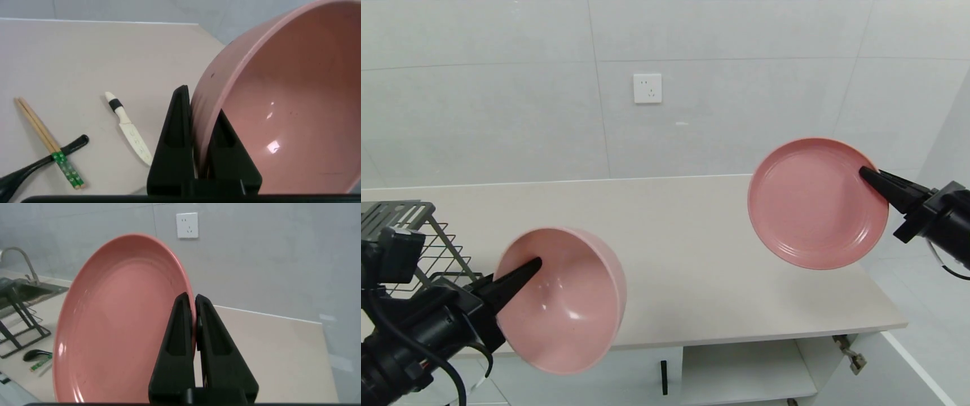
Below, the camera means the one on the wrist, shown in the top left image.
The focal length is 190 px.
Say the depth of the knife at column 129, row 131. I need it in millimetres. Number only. 376
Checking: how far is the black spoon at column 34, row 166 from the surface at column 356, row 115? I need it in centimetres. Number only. 38.0
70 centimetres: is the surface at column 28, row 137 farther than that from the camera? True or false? false
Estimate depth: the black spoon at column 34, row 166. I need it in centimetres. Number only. 26.9
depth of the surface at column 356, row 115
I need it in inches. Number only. 5.2
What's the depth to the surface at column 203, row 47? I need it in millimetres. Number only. 807
